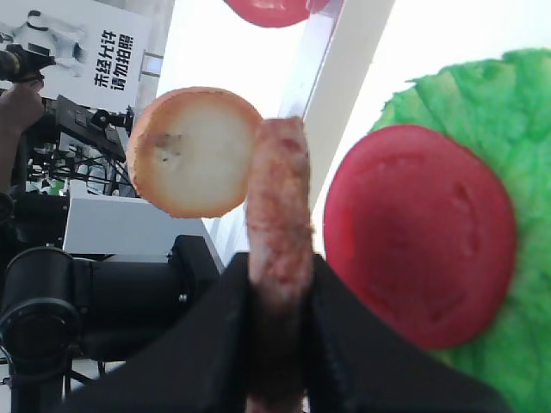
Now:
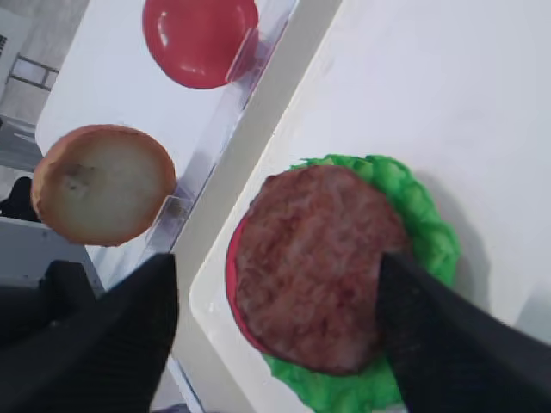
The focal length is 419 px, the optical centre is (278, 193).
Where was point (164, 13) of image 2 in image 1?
out of view
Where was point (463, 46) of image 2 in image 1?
out of view
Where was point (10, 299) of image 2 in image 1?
[141, 274]
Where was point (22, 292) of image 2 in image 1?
[152, 267]
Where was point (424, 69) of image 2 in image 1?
out of view
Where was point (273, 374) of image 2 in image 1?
hidden
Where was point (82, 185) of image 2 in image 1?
[173, 156]
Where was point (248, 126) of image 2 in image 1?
[339, 59]
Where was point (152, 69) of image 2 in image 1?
[241, 26]
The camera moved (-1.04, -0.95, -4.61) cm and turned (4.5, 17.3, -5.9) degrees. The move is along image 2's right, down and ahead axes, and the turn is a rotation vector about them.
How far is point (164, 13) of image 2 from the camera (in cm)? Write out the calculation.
In image 1: out of view, so can't triangulate
Depth by eye ≈ 26.5 cm
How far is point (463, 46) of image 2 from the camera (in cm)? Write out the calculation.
In image 1: out of view, so can't triangulate
Depth by eye ≈ 19.9 cm
